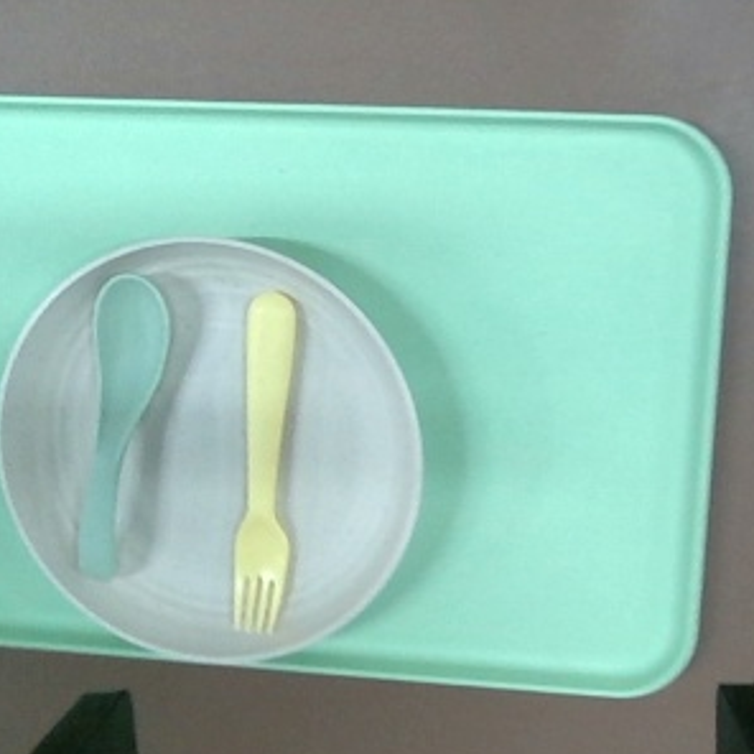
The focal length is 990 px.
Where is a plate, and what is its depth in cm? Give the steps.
Pixel: (352, 459)
Edges: (210, 240), (210, 661)
Span in the image = 661 - 240 = 421 px
True span ~ 19.9 cm
Depth = focal length * true span / span in the image = 990 * 19.9 / 421 = 46.8 cm
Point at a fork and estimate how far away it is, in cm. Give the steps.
Pixel: (263, 554)
Edges: (261, 633), (269, 291)
Span in the image = sqrt((269 - 261)**2 + (633 - 291)**2) = 342 px
True span ~ 16.2 cm
Depth = focal length * true span / span in the image = 990 * 16.2 / 342 = 46.9 cm
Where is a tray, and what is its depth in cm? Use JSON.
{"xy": [533, 256], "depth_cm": 44.0}
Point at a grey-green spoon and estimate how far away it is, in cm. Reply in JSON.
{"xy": [133, 314], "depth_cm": 44.2}
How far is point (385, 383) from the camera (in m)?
0.45
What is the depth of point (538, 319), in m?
0.44
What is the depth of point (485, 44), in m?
0.43
